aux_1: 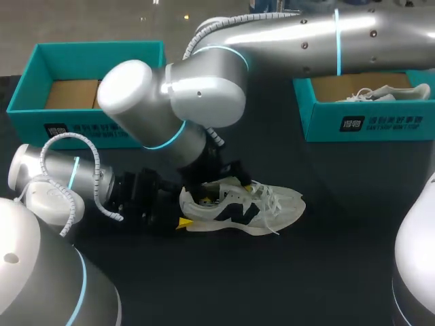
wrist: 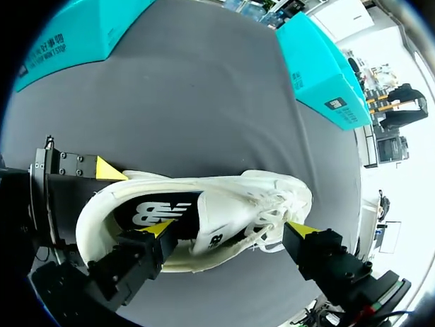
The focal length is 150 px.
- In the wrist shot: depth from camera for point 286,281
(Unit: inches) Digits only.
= 9.1
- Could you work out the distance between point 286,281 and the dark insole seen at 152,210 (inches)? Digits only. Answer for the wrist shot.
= 12.7
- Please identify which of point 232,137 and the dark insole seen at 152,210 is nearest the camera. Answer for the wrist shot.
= dark insole seen at 152,210
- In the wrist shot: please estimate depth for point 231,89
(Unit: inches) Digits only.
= 9.0
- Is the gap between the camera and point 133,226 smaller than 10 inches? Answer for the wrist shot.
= yep
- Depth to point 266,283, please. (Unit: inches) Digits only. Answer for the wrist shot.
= 8.3
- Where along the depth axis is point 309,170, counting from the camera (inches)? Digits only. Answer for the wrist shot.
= 11.2
